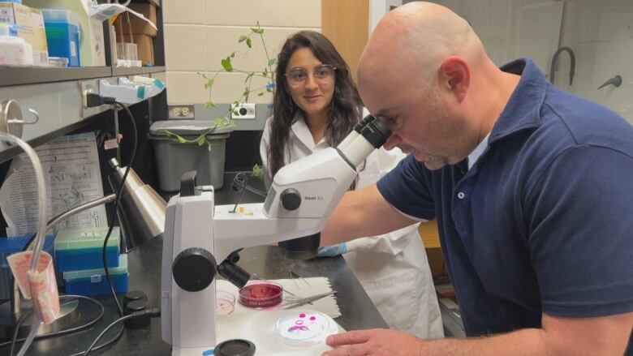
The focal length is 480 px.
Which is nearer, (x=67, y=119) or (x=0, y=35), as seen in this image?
(x=0, y=35)

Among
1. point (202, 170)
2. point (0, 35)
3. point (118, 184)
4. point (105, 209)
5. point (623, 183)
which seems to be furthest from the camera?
point (202, 170)

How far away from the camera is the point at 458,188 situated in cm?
104

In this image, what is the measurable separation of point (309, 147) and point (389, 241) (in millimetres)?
514

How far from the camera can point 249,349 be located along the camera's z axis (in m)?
0.92

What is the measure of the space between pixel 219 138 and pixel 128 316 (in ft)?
4.81

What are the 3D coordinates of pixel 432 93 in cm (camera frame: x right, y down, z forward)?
(23, -17, 96)

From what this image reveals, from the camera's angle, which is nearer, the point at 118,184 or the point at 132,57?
the point at 118,184

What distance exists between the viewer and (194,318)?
3.09 feet

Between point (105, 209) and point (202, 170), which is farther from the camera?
point (202, 170)

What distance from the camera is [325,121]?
6.53ft

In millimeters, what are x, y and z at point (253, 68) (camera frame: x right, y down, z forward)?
(-356, -620, 2723)

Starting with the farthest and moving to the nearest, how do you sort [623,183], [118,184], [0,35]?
1. [118,184]
2. [623,183]
3. [0,35]

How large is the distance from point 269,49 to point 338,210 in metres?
1.58

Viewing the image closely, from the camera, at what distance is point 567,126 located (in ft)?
2.84

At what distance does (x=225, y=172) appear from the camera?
110 inches

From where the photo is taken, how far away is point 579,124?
2.82 ft

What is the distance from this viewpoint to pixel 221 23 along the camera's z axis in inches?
104

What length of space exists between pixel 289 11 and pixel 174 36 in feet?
2.11

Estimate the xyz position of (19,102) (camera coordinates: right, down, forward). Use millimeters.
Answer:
(-398, -101, 644)

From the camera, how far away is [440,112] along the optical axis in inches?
38.6

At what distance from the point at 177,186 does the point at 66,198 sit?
1.10 meters

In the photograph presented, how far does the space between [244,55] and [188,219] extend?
1957 mm
